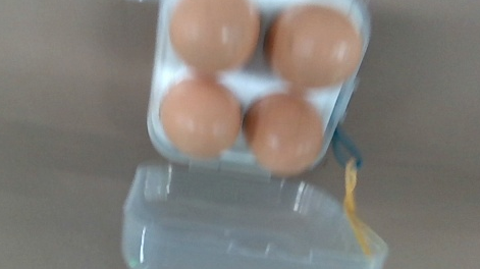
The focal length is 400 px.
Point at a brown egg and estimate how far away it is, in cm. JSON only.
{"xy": [214, 21], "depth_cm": 17.7}
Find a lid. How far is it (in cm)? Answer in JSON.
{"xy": [212, 235], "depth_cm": 19.3}
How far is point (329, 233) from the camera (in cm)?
22.9
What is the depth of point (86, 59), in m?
0.229
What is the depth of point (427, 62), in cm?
23.4
